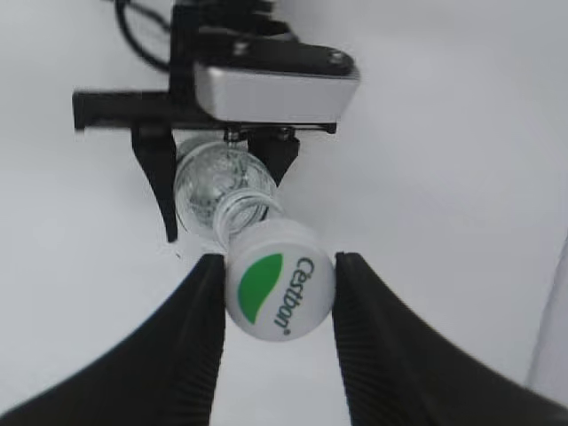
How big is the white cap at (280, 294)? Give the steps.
Actual span ≈ 3.2 cm
Opposite edges: (280, 218), (280, 341)
Span in pixels = 341 − 218 = 123 px
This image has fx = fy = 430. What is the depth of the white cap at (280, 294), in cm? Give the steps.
Depth = focal length × actual span ÷ span in pixels = 430 × 3.2 ÷ 123 = 11.2 cm
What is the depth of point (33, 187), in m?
0.309
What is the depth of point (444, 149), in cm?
40.6
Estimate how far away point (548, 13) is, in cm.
41.4
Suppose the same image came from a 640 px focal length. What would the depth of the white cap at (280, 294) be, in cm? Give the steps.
Depth = focal length × actual span ÷ span in pixels = 640 × 3.2 ÷ 123 = 16.7 cm
